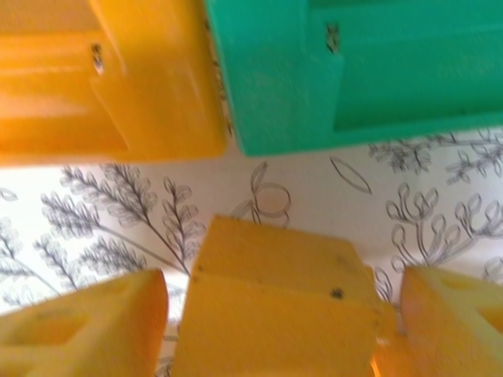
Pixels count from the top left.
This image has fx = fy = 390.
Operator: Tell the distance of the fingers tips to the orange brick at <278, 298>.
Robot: 2.0 cm.
